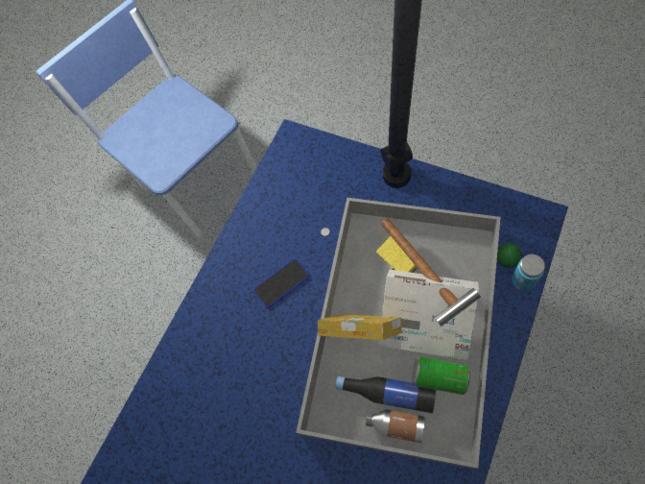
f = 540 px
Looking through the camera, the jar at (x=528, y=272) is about 4.1 feet away.
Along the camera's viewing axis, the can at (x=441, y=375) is 3.9 feet out.
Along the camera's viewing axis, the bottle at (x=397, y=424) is 3.9 feet out.
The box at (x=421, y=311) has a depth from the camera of 4.1 feet.
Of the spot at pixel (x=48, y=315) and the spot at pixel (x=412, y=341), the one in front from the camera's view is the spot at pixel (x=412, y=341).
